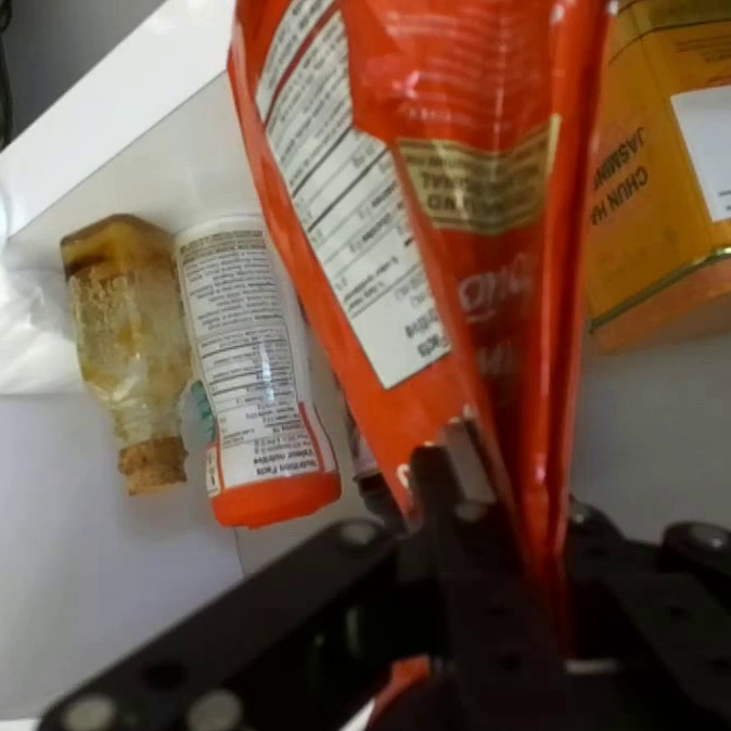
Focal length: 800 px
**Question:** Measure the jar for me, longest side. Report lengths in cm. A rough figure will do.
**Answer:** 14 cm.

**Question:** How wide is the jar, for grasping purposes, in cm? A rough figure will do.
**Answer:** 5 cm.

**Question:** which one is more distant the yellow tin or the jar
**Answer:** The jar.

